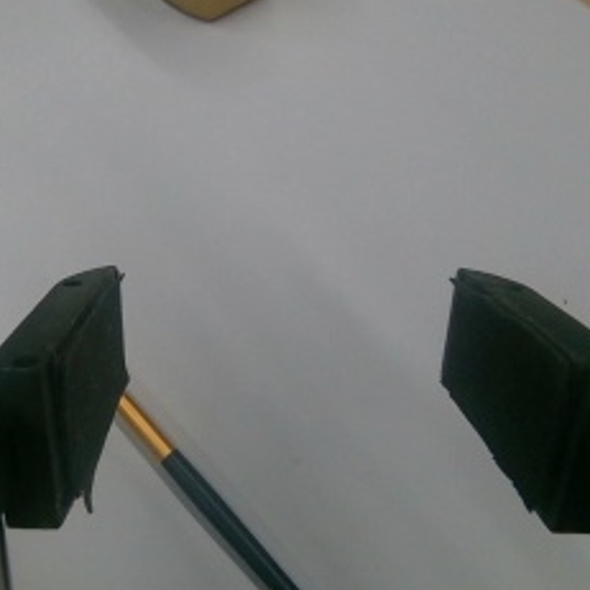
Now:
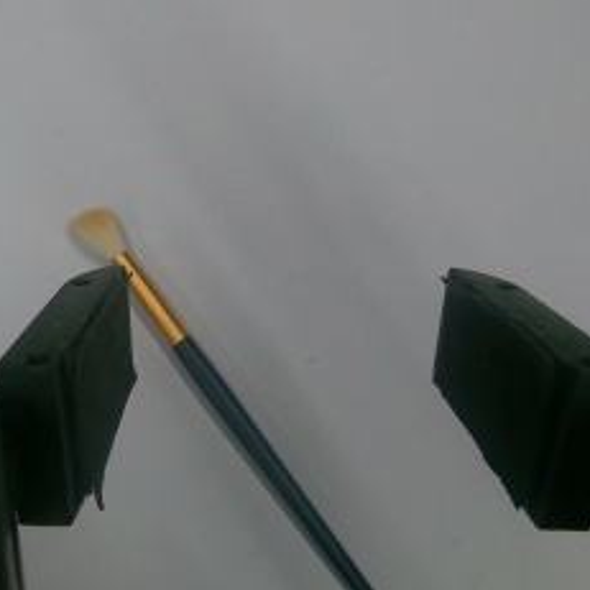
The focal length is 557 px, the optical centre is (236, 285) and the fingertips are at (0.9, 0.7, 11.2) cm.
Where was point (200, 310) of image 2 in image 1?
[185, 423]
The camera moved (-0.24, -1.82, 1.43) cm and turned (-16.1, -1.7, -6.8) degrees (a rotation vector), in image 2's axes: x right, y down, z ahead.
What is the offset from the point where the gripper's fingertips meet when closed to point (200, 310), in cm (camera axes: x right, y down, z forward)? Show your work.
Same point in image 1: (185, 423)
Lens distortion: small
Corrected for the turn = (185, 423) rotated by (16.1, 1.7, 6.8) degrees = (197, 258)
Parallax in y = 258 − 310 = -52 px
Pixels from centre = 258 − 285 = -27 px
Depth = (focal length × move down − pixels from centre × move ahead) ÷ parallax = (557 × (-1.82) − (-27) × 1.43) ÷ (-52) = (-1013.74 − (-38.61)) ÷ (-52) = -975.13 ÷ (-52) = 18.8 cm
Right of the camera = (x − centre x) × depth ÷ focal length = (200 − 236) × 18.8 ÷ 557 = -1.2 cm
Down from the camera = (y − centre y) × depth ÷ focal length = (310 − 285) × 18.8 ÷ 557 = 0.8 cm
Offset = (right, down, depth) − fingertips = (-1.2, 0.8, 18.8) − (0.9, 0.7, 11.2) = (-2.1, 0.1, 7.6) cm
Between the fingers? no
